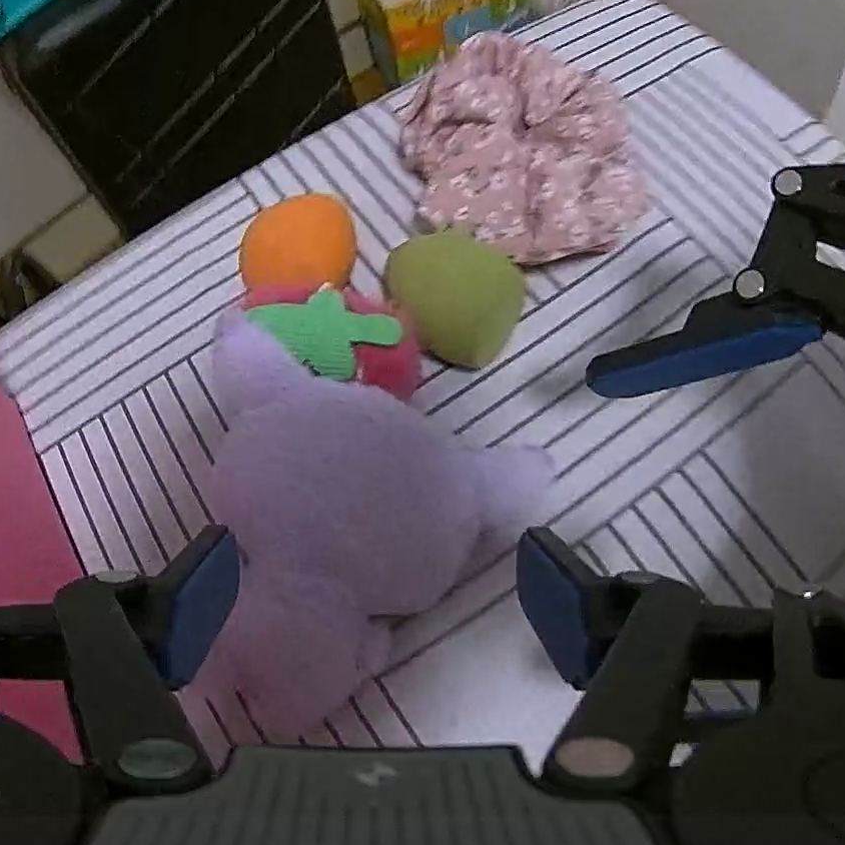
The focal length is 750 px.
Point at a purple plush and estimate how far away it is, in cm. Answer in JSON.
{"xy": [343, 512], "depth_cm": 19.2}
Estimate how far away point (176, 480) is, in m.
0.256
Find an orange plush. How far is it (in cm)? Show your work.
Pixel: (296, 240)
Edges: (240, 244), (354, 239)
Span in the image = √((354 - 240)² + (244 - 239)²) = 114 px
Real span ≈ 4.0 cm
Depth = focal length × real span / span in the image = 750 × 4.0 / 114 = 26.3 cm
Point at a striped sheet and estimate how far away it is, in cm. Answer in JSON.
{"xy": [713, 80], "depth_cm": 29.9}
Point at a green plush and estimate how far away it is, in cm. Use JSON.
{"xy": [457, 296], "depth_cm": 23.4}
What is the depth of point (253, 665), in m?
0.198
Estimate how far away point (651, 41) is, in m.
0.316
